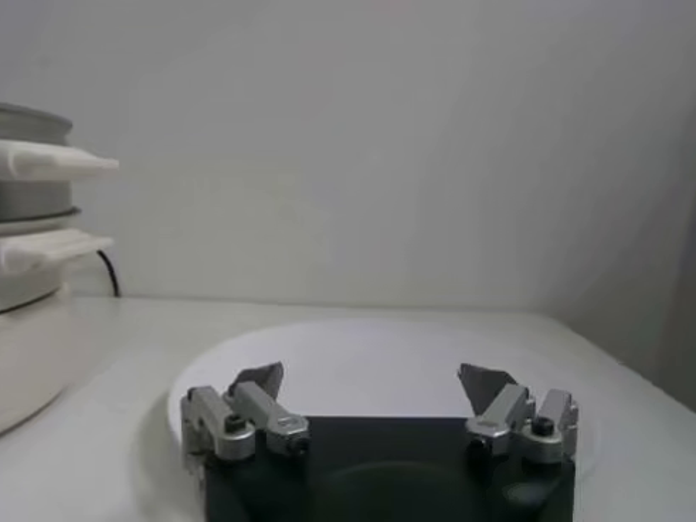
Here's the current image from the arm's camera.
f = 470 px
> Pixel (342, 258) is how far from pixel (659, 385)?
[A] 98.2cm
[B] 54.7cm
[B] 54.7cm
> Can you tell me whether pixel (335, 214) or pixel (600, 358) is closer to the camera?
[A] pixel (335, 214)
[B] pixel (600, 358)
[B] pixel (600, 358)
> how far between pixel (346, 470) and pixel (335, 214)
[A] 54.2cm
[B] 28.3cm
[A] 54.2cm
